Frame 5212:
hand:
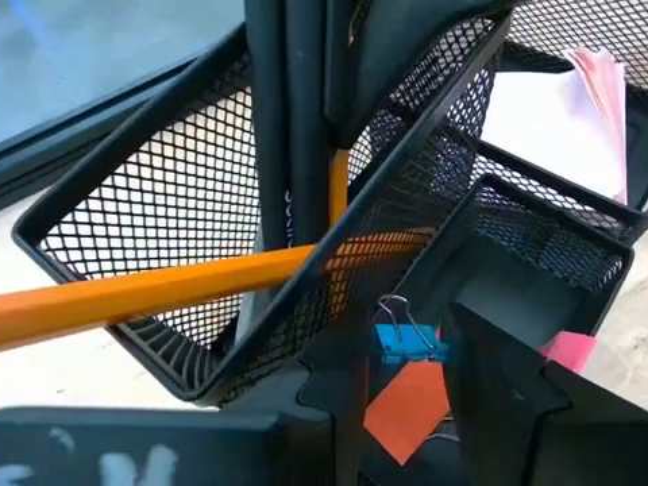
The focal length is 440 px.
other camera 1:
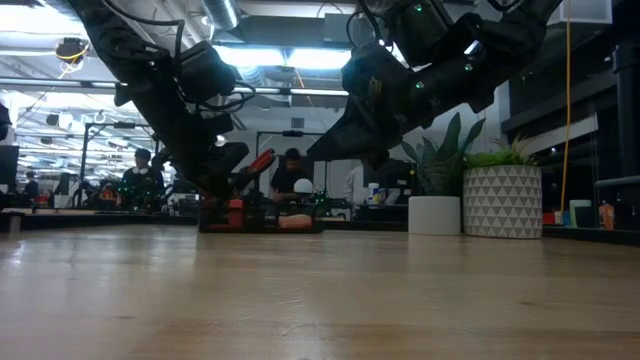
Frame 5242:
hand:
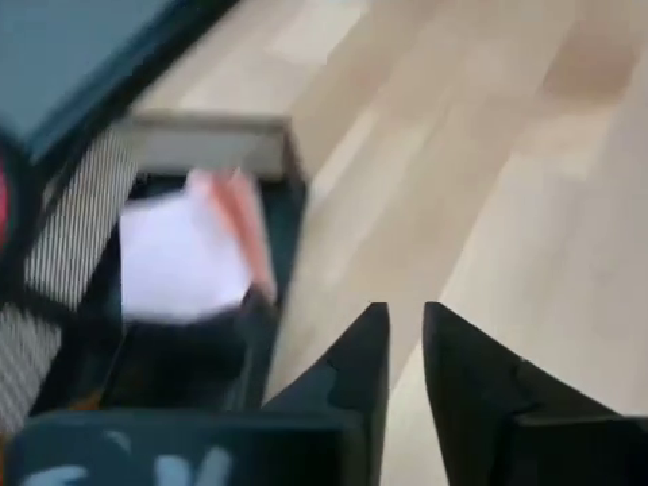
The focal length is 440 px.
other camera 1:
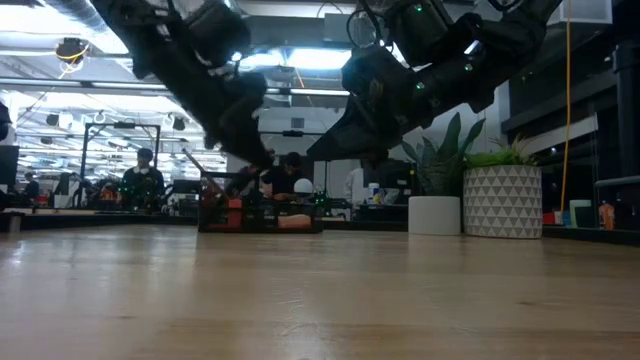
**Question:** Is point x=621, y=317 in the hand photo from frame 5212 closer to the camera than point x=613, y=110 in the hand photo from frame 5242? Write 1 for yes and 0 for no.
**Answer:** 1

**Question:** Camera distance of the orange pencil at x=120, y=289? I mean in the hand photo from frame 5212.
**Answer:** around 3.0 in

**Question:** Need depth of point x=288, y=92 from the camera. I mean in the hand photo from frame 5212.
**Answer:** around 4.2 in

